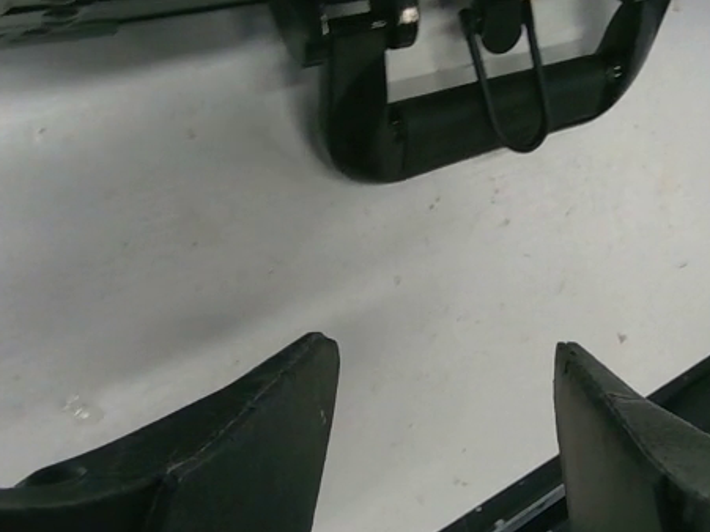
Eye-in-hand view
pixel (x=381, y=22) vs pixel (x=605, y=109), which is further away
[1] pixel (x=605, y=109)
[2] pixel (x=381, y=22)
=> [1]
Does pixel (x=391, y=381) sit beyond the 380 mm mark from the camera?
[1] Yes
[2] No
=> [2]
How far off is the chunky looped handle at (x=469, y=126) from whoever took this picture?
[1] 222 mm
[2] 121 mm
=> [1]
